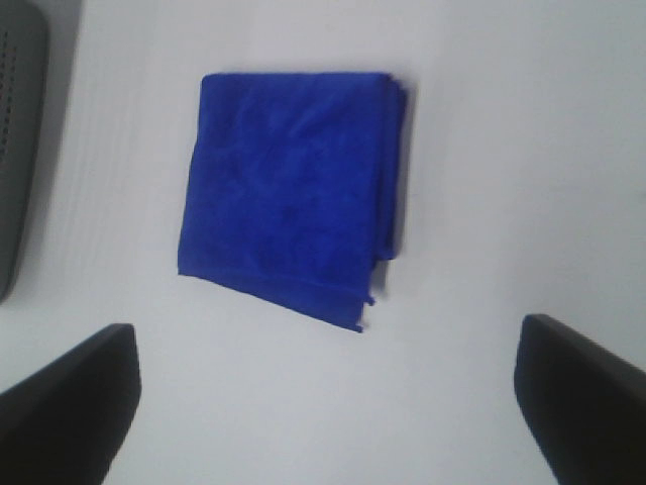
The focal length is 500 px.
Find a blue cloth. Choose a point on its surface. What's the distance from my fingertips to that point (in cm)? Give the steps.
Where the fingertips would meet: pixel (324, 356), depth: about 12.0 cm
Blue cloth: pixel (290, 209), depth: about 37.0 cm
Forward = object depth - fingertip depth = 37.0 - 12.0 = 25.0 cm
Right of the fingertips: about -2.4 cm
Down from the fingertips: about -4.3 cm
Total distance = sqrt(forward^2 + right^2 + down^2) = sqrt(25.0^2 + (-2.4)^2 + (-4.3)^2) = 25.5 cm
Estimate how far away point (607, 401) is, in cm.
8.8
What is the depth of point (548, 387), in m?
0.107
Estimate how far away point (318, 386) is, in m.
0.365
